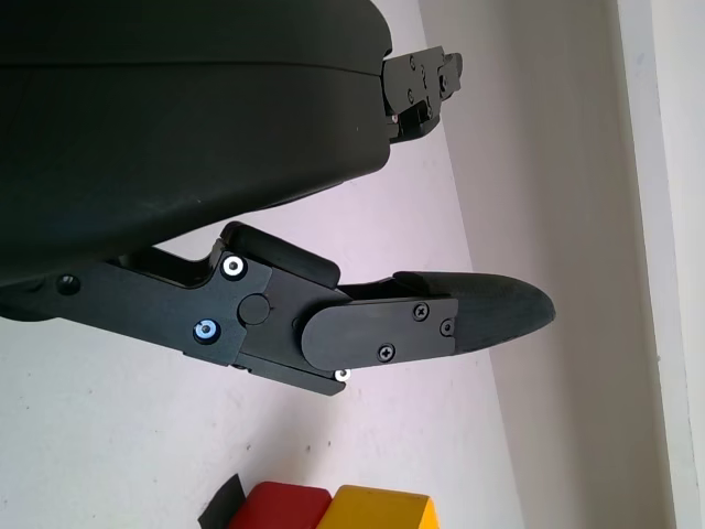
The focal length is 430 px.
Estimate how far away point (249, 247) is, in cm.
8.2
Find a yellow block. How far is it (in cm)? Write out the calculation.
Pixel: (358, 507)
Edge pixels: (329, 507), (433, 507)
Apparent size = 433 - 329 = 104 px
True size ≈ 4.7 cm
Depth = focal length × true size / apparent size = 430 × 4.7 / 104 = 19.4 cm
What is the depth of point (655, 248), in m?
0.462
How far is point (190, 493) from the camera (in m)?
0.191
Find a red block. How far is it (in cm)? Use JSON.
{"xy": [275, 506], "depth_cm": 20.7}
